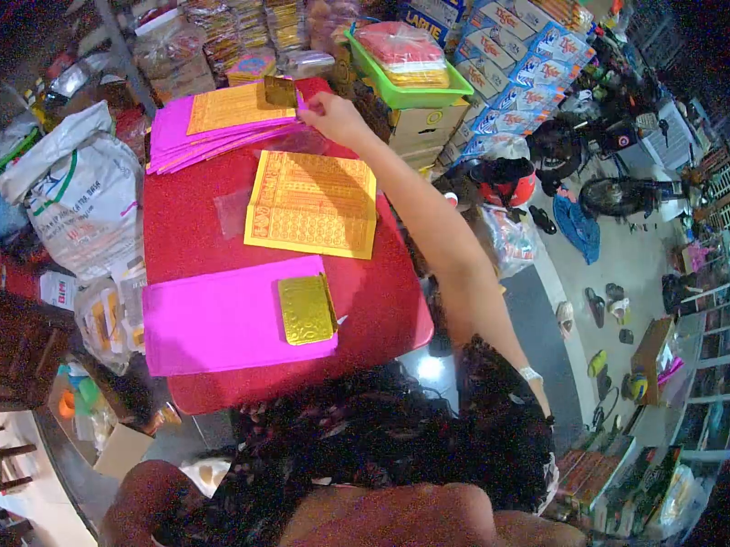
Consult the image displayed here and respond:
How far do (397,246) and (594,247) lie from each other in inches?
72.40

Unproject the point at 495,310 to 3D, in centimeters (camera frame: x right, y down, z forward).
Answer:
(15.5, 4.2, 30.6)

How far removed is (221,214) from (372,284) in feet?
0.897

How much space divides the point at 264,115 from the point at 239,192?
0.493ft

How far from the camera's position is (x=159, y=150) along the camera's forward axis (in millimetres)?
384

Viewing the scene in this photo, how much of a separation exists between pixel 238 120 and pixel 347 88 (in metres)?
0.550

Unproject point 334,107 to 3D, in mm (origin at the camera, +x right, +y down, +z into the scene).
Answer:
(-39, -243, 357)

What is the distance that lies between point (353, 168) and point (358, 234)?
12.5 centimetres

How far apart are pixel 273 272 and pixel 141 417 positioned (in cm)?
85.4

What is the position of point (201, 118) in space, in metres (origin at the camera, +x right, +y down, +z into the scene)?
(-0.295, -0.295, 0.400)

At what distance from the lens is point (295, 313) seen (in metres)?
0.371

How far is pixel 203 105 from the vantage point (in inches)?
15.95

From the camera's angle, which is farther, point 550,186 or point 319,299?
point 550,186

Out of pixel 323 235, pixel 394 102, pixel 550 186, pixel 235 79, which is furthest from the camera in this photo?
pixel 550 186

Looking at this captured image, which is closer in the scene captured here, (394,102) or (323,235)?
(323,235)

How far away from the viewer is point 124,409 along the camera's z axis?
623 mm

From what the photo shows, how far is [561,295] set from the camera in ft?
4.183

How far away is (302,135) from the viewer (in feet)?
1.493

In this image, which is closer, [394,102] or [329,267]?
[329,267]

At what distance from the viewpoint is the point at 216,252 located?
1.316 feet

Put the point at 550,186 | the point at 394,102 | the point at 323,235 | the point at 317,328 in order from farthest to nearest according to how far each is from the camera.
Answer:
1. the point at 550,186
2. the point at 394,102
3. the point at 323,235
4. the point at 317,328

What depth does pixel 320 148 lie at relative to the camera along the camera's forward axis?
18.40 inches

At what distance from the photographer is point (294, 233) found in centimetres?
42.5
